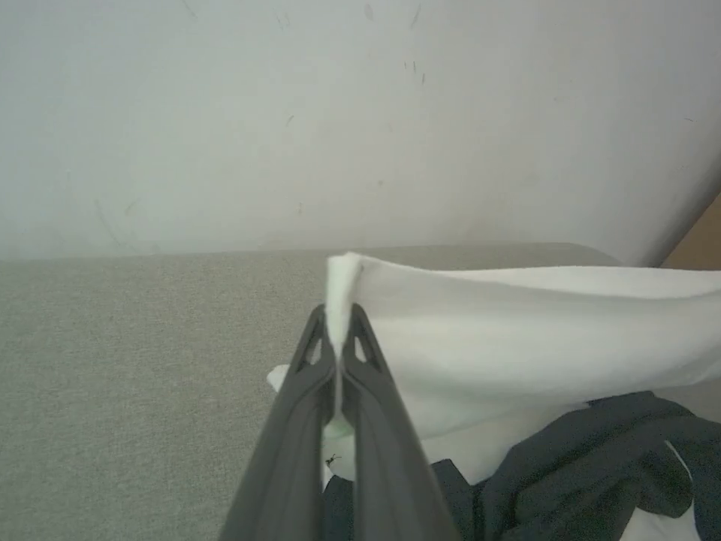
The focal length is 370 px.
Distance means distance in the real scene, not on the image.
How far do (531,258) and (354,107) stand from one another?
314mm

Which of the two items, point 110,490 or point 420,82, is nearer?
point 110,490

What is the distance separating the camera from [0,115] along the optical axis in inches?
14.20

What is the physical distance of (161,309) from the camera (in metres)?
0.316

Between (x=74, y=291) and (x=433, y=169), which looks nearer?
(x=74, y=291)

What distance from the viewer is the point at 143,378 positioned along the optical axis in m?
0.254

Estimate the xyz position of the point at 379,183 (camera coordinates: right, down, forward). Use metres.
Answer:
(0.030, -0.139, 0.590)

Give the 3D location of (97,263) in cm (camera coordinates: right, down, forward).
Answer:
(-26.5, -0.7, 36.1)

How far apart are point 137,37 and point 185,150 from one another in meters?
0.130

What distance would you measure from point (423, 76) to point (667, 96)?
0.513m

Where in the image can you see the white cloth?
(474, 339)

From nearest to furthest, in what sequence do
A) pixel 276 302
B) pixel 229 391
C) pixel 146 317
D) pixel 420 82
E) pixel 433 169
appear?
pixel 229 391 < pixel 146 317 < pixel 276 302 < pixel 420 82 < pixel 433 169

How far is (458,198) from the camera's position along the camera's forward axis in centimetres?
67.0

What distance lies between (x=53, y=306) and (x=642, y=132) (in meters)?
0.956

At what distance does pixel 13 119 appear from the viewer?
14.50 inches

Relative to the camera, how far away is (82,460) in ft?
0.666

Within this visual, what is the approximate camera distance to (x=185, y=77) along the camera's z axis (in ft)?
1.314

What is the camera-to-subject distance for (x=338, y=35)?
426 mm
